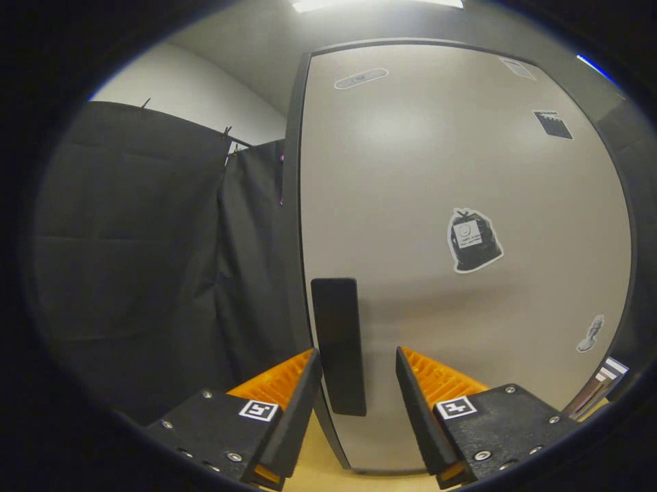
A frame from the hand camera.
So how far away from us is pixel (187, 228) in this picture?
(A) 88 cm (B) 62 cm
(A) 88 cm
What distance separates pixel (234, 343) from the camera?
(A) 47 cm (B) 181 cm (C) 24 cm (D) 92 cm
(D) 92 cm
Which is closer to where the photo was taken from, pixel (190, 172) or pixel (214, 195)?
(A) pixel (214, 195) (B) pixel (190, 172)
(B) pixel (190, 172)
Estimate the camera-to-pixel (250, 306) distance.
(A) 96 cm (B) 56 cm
(A) 96 cm
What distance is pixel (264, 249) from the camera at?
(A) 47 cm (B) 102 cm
(B) 102 cm
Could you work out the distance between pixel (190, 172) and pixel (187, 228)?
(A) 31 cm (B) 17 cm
(A) 31 cm
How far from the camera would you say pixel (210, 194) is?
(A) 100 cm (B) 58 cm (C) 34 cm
(A) 100 cm
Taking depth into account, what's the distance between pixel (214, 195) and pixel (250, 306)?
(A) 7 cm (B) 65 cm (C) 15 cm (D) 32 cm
(B) 65 cm
